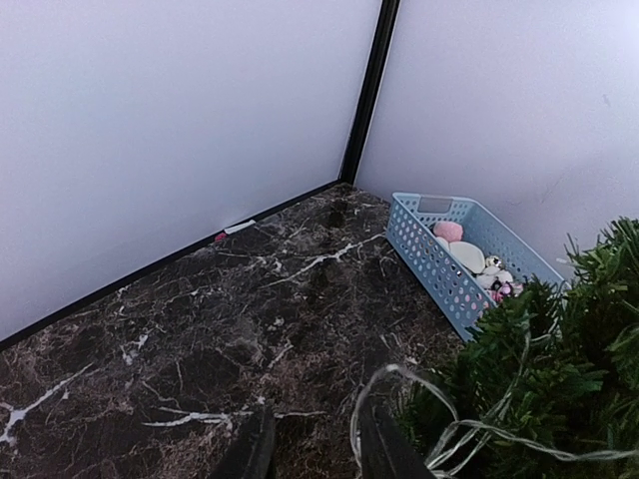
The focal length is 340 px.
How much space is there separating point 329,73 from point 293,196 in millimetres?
263

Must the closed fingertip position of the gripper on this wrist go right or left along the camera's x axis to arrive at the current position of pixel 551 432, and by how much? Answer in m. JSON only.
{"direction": "right", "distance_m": 0.087}

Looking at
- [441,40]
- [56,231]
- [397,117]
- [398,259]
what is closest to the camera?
[56,231]

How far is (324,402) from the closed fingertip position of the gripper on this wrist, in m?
0.244

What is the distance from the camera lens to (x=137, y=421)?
0.249 m

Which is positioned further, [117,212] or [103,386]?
[117,212]

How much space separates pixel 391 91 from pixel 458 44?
0.194 metres

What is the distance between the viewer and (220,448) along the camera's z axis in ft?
0.820

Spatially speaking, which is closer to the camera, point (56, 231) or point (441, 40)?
point (56, 231)

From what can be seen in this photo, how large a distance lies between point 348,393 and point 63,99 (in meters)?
0.413

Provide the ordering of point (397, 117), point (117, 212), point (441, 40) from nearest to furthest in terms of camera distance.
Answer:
point (117, 212) < point (441, 40) < point (397, 117)

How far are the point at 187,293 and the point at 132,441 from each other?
0.199 m

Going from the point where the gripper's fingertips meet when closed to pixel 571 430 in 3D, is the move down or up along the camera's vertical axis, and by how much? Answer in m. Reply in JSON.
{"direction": "down", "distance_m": 0.018}

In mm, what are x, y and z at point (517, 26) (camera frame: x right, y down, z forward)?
(417, -433, 510)

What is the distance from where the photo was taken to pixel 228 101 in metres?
0.443

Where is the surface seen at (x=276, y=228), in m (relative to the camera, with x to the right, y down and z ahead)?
(-0.058, -0.021, 0.564)

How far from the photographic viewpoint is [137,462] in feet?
0.714

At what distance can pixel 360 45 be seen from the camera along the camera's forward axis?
646mm

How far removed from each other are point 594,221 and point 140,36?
0.848 meters

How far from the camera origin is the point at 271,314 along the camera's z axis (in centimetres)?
40.1

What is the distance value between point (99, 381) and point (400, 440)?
31.4 centimetres

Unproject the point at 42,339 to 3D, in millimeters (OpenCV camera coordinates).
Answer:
(-293, 108, 283)

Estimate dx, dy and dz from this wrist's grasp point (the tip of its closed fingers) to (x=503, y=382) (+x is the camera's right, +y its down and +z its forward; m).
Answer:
(0.078, 0.005, 0.027)

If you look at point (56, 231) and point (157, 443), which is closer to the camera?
point (157, 443)

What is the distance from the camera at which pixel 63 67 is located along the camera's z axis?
0.238 meters

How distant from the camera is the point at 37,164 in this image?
0.259 meters

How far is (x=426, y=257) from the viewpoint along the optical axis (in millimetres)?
488
